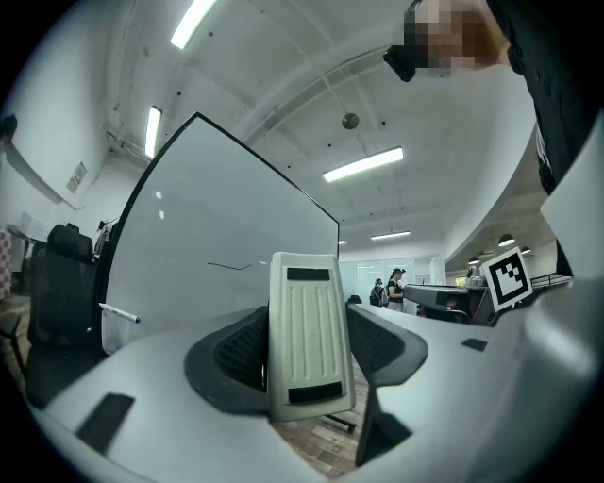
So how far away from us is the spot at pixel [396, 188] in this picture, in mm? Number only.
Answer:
3372
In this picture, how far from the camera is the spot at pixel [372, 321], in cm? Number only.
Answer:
6
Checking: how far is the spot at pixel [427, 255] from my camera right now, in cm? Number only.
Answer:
422
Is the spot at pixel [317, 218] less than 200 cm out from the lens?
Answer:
Yes.
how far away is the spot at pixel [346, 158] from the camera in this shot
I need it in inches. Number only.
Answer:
111
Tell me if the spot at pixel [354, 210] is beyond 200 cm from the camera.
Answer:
Yes.
